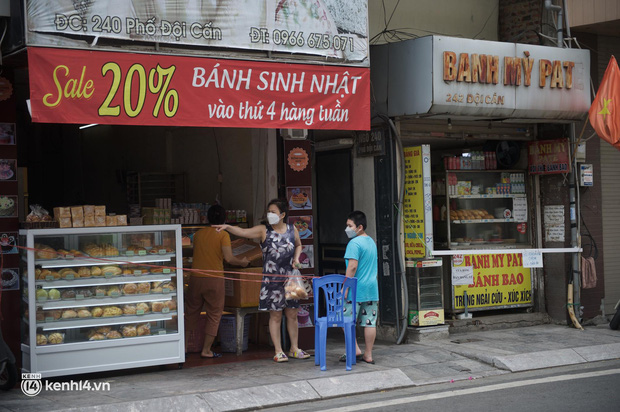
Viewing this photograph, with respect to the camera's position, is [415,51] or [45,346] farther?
[415,51]

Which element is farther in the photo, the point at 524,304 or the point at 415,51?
the point at 524,304

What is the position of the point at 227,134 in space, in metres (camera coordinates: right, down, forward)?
(-1.21, -1.05, 11.14)

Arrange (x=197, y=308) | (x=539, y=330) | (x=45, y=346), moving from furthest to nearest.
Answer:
(x=539, y=330)
(x=197, y=308)
(x=45, y=346)

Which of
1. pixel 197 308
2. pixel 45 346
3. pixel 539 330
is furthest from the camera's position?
pixel 539 330

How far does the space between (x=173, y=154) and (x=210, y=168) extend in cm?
122

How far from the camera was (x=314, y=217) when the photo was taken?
39.9ft

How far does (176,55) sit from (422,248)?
4.48 meters

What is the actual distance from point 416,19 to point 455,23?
782 mm

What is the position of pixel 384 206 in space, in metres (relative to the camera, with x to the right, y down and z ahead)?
(1.05, 0.01, 10.70)

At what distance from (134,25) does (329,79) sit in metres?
2.38

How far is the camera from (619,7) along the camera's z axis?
37.0ft

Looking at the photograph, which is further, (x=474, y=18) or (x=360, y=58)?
(x=474, y=18)

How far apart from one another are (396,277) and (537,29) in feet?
15.2

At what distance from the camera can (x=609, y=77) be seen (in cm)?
1070

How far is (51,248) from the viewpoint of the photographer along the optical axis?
8172 millimetres

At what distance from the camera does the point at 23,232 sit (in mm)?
8008

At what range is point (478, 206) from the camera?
11906 mm

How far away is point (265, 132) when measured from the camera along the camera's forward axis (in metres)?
10.2

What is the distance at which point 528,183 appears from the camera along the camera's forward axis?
12094 millimetres

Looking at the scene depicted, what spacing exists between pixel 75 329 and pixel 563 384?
17.2ft

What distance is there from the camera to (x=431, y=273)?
10688 millimetres

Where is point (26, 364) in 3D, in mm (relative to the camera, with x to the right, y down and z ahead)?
(-3019, 1688, 8102)
